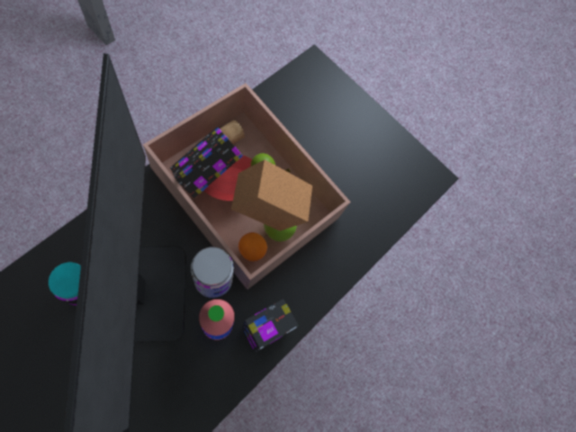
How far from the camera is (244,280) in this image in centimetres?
101.6

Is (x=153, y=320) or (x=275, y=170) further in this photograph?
(x=153, y=320)

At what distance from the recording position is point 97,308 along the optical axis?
0.60 m

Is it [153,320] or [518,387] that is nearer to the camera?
[153,320]

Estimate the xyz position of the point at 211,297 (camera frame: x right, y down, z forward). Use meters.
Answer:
(-0.180, 0.191, 1.038)

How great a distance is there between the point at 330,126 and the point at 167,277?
602 mm

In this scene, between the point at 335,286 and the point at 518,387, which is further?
the point at 518,387

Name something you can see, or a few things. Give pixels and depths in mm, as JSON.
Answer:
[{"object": "box", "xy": [272, 196], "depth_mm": 912}, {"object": "bottle", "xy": [217, 319], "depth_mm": 828}]

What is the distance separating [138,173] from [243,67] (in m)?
1.59

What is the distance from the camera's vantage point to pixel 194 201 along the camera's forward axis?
43.89 inches

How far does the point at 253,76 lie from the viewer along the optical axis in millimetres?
2305

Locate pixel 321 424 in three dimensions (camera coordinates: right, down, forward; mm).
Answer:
(137, 846, 1797)

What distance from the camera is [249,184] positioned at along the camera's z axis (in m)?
0.93

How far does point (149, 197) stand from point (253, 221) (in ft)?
0.87

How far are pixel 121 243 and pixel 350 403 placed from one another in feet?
4.67

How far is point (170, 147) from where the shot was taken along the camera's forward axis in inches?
43.31

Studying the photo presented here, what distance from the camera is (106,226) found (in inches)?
25.45

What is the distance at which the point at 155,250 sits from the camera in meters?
1.05
